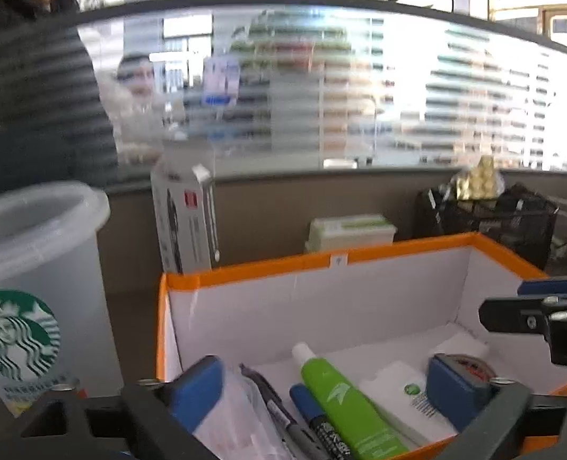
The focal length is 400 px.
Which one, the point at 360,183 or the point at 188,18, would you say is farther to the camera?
the point at 360,183

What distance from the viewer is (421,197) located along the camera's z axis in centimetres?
44.9

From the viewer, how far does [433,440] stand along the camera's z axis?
0.740ft

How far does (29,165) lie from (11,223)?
6.42 inches

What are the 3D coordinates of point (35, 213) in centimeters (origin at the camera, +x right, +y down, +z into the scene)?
(-21.2, -1.8, 29.0)

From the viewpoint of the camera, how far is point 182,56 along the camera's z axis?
0.402 metres

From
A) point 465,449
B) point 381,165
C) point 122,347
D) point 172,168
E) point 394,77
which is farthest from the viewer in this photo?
point 381,165

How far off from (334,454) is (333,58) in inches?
15.91

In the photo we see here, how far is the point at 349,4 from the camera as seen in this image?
1.337 ft

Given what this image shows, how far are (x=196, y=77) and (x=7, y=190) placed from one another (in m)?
0.275

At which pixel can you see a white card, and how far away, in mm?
[406,390], 272 mm

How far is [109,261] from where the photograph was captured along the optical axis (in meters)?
0.457

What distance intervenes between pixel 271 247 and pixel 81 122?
0.917ft

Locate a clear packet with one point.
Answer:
(241,408)

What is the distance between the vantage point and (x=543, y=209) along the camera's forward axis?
44.7cm

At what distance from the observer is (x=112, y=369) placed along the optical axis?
0.929 feet

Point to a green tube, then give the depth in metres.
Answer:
(350,408), 0.263 metres

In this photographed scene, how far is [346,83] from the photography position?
0.444 metres

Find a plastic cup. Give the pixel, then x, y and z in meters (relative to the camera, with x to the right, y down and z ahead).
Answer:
(16, 281), at (-0.158, 0.026, 0.193)

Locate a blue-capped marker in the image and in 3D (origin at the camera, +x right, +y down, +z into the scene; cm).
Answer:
(321, 422), at (2.5, 13.7, 25.8)

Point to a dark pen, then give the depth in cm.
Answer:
(270, 403), 28.5 cm

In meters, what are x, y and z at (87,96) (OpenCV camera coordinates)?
(-0.225, -0.155, 0.395)

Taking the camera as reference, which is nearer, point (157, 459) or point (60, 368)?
point (157, 459)
